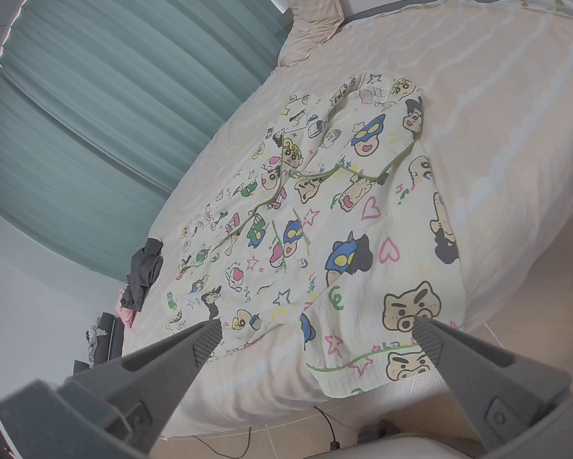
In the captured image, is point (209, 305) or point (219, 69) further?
point (219, 69)

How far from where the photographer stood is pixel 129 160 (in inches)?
56.56

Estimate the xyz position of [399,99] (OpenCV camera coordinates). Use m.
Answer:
(0.143, -0.170, 0.207)

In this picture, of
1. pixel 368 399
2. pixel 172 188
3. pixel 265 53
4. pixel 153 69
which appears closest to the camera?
pixel 368 399

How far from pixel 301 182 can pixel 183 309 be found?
1.047ft

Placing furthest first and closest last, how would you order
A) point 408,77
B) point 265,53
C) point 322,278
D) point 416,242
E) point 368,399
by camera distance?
point 265,53 > point 368,399 > point 408,77 > point 322,278 > point 416,242

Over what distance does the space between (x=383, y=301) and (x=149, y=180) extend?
2.00 metres

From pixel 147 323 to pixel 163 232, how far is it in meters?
0.53

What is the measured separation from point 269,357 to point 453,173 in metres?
0.26

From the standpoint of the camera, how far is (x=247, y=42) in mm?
1149

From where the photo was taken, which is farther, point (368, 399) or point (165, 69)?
point (165, 69)

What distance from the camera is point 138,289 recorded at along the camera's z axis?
705 millimetres

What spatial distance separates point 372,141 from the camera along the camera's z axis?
0.629 ft

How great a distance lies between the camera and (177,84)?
1210mm

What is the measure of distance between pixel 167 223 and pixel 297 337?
3.421ft

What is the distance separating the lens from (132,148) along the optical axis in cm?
139.2

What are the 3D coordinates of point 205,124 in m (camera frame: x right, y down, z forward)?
(-0.668, -0.823, 1.464)

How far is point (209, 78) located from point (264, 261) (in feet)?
5.32

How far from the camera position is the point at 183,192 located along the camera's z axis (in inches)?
40.84

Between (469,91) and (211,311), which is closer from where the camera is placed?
(469,91)

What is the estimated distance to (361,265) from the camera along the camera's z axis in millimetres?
167

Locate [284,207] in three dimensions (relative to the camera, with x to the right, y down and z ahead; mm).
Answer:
(-2, -30, 279)

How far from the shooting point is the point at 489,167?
11.7 centimetres
